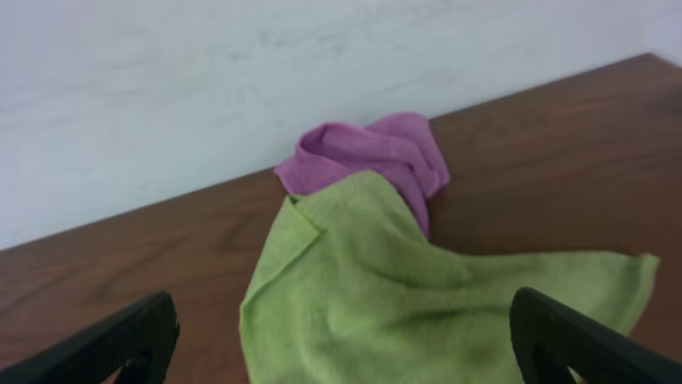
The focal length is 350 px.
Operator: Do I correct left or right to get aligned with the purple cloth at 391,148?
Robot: right
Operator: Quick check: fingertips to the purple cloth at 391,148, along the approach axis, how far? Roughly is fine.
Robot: 25 cm
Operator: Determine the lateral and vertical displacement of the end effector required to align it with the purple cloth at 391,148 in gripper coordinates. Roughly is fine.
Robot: right: 5 cm, then down: 3 cm
